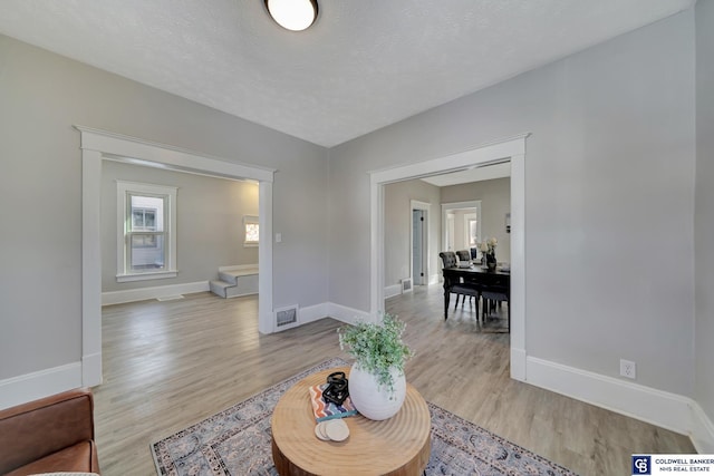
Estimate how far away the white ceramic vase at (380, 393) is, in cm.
125.9
